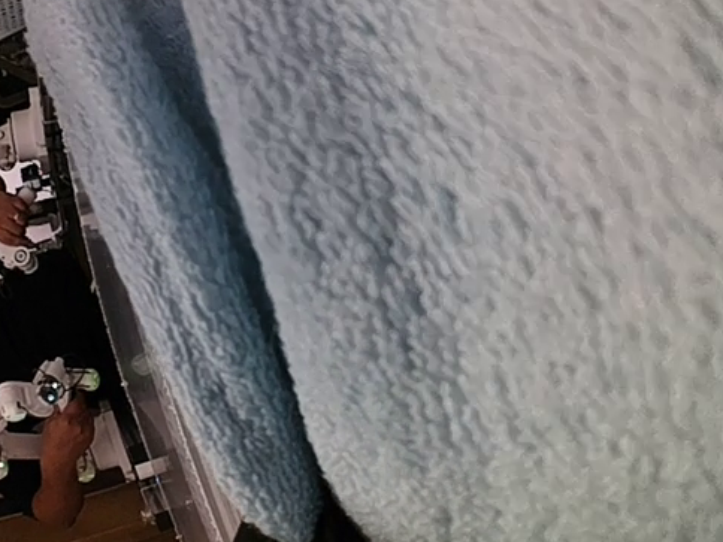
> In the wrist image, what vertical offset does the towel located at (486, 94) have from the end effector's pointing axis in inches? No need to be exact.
up by 3
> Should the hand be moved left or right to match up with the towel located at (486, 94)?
right
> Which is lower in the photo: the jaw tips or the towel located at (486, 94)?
the jaw tips
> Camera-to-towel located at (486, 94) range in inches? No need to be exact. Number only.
2
